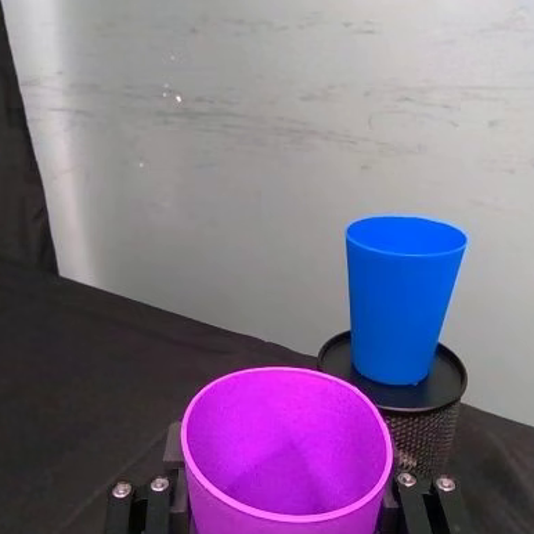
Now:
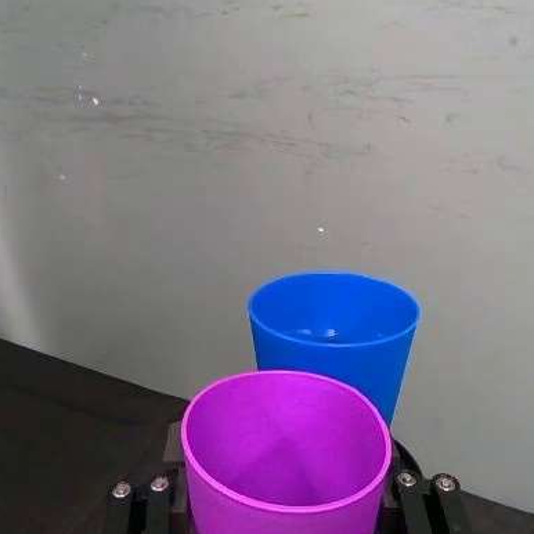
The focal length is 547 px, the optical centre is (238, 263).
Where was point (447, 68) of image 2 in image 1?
[493, 81]
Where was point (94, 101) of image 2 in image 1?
[177, 99]
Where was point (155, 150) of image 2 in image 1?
[229, 143]
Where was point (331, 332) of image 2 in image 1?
[402, 256]
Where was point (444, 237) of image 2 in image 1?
[483, 228]
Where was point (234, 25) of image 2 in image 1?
[308, 38]
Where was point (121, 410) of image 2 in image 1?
[209, 343]
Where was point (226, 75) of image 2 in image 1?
[298, 80]
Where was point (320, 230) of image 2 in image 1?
hidden
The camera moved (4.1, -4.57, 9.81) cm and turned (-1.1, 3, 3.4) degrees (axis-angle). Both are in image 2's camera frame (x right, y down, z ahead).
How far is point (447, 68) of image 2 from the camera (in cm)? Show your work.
Same point in image 1: (493, 81)
Lens distortion: small
With the camera's turn undone = (493, 81) rotated by (1.1, -3, -3.4) degrees = (449, 60)
Disparity in y = 60 - 68 = -8 px, too small to triangulate
Depth: about 52.2 cm
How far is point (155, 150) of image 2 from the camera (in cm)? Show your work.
Same point in image 1: (229, 143)
Lens distortion: small
With the camera's turn undone = (229, 143) rotated by (1.1, -3, -3.4) degrees = (193, 133)
Disparity in x = 193 - 155 = 38 px
Pixels from centre = 193 - 238 = -45 px
Depth = (focal length * move right - pixels from centre * move ahead) / disparity = (547 * 4.1 - (-45) * 9.81) / 38 = (2242.7 - (-441.45)) / 38 = 2684.15 / 38 = 70.6 cm
